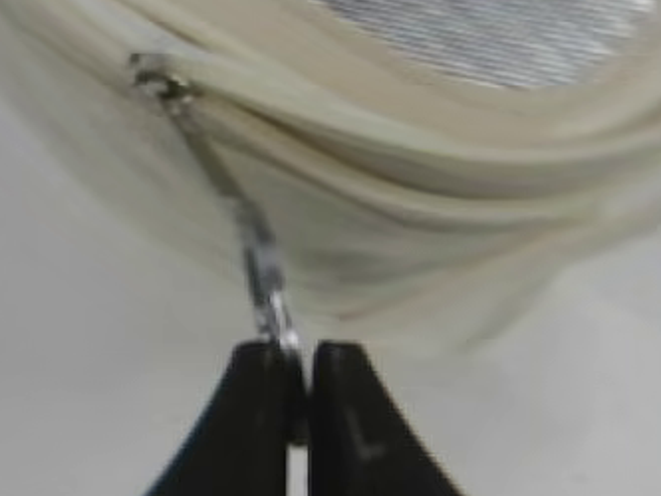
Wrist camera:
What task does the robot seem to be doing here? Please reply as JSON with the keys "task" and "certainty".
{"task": "gripping or pulling a metal tab attached to a cream-coloured item, possibly a zipper pull", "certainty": "moderate"}

How far is the spot at (161, 80) from the point at (2, 211) in cm?
~15.1 centimetres

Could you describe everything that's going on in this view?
Two dark gripper fingers reach up from the bottom edge, next to a thin, shiny metal piece that is attached to a cream-coloured item with curved folds or seams. A silvery, textured area shows at the top right, and the background is a plain pale grey surface. The picture is rather blurry.

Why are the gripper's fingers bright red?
They aren't red; they're black.

